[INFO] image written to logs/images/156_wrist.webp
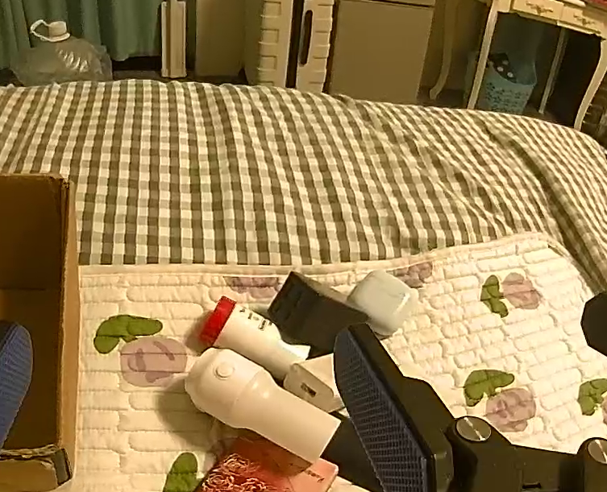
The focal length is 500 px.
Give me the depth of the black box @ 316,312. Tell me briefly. 34.4 cm, roughly.
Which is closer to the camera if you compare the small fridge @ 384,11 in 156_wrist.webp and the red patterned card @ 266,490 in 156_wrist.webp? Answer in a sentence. Pretty sure it's the red patterned card.
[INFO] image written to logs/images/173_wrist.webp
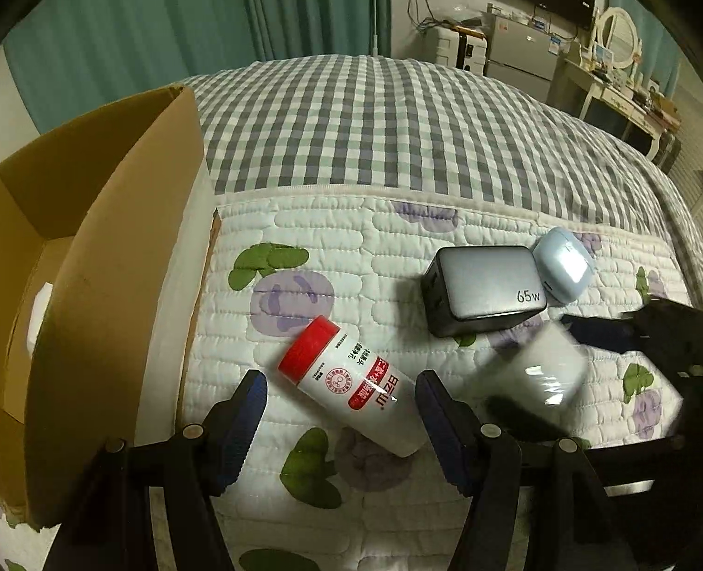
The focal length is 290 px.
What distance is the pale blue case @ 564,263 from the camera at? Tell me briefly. Maybe 15.6 cm.
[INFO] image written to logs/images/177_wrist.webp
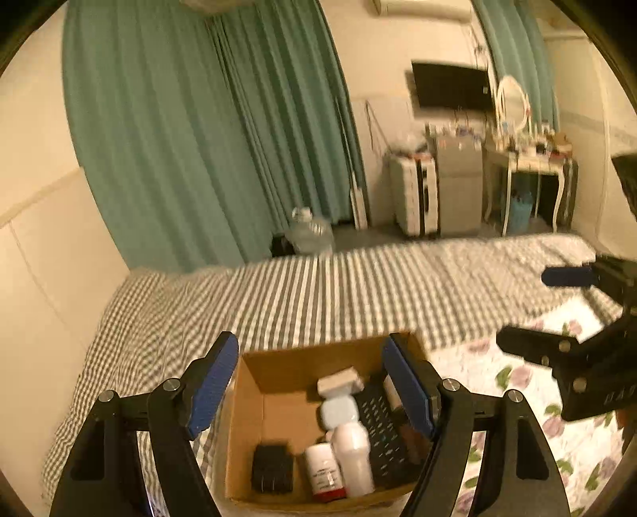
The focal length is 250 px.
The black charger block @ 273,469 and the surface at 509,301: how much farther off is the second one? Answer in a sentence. The surface at 509,301 is farther by 13.8 cm.
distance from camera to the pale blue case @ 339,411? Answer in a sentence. The depth is 28.5 cm.
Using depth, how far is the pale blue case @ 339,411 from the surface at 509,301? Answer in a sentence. My estimate is 37.2 cm.
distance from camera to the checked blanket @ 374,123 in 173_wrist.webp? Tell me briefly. Estimated at 20.5 cm.
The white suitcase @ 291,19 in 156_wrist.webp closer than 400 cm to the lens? Yep
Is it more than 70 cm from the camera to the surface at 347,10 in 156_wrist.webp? Yep
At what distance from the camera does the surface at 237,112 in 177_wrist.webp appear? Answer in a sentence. That's 171.3 cm.
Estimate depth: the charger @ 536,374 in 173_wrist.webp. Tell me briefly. 10.9 cm.
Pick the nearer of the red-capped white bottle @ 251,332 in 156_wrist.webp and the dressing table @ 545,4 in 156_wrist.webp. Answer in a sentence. The red-capped white bottle is closer.
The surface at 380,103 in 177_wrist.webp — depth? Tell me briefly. 157.8 cm or so.
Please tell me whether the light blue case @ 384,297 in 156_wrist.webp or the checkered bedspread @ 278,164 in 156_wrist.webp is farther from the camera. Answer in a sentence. The checkered bedspread, it's more distant.
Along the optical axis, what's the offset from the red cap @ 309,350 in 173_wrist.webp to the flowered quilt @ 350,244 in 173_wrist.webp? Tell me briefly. Close to 5.5 cm.
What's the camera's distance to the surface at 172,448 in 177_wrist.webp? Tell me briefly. Approximately 4.6 cm.
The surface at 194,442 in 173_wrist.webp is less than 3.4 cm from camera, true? Nope
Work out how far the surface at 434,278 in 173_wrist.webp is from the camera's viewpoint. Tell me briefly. About 14.7 cm.
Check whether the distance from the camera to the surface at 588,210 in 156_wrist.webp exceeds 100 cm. Nope
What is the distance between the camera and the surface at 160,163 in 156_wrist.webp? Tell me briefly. 43.8 cm from the camera.
